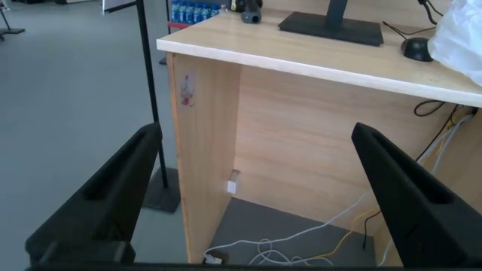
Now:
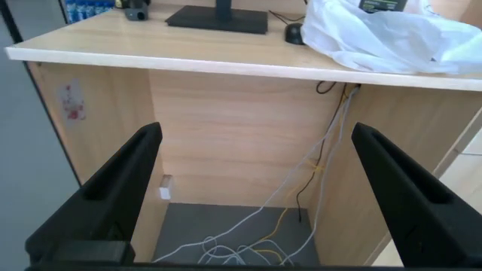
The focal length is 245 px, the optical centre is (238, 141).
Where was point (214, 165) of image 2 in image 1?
[283, 170]
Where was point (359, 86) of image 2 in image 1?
[474, 113]
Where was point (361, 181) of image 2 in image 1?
hidden
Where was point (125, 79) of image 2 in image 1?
[224, 75]
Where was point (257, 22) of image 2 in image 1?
[370, 33]
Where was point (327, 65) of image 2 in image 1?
[460, 86]
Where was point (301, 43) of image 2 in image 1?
[426, 59]
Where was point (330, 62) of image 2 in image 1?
[466, 83]
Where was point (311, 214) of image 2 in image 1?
[378, 245]
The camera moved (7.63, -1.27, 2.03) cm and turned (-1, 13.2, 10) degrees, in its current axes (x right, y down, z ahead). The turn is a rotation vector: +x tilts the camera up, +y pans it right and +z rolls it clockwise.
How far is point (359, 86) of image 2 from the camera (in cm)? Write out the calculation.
Same point in image 1: (474, 113)
Lens distortion: too large to triangulate
Depth by eye ~ 81.5 cm
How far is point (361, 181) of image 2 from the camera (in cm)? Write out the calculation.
Same point in image 1: hidden, so can't triangulate
Depth by eye ~ 79.7 cm
